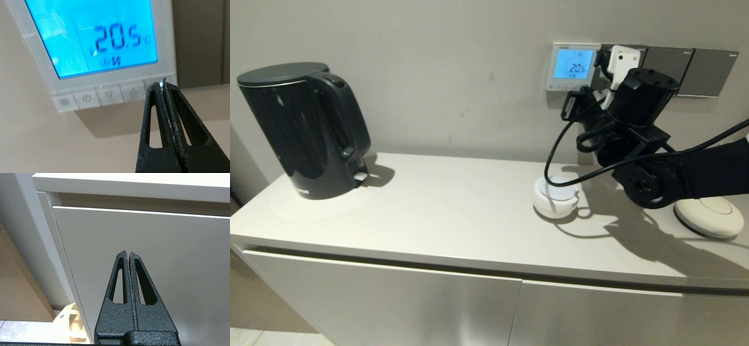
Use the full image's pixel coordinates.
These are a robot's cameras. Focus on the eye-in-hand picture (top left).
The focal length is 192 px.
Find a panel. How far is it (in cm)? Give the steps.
Pixel: (35, 51)
Opposite edges: (30, 52), (174, 42)
Size in pixels = √((174 - 30)² + (52 - 42)²) = 144 px
Actual size ≈ 8.2 cm
Depth = focal length · actual size / size in pixels = 192 · 8.2 / 144 = 10.9 cm
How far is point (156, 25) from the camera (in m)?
0.102
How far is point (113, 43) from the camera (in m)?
0.107
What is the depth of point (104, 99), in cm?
12.6
